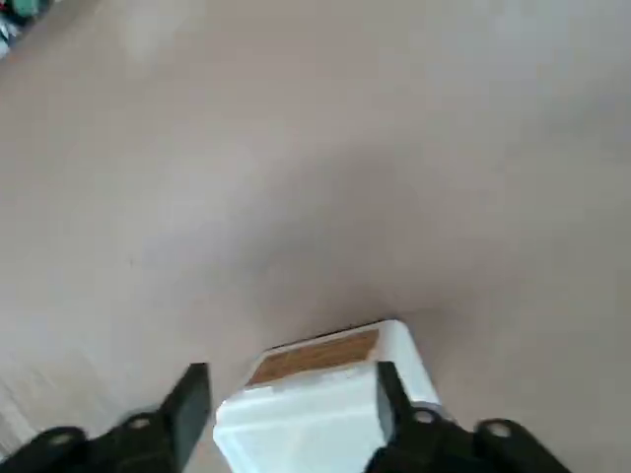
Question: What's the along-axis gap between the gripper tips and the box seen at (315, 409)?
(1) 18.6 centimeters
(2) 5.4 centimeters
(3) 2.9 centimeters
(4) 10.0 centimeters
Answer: 1

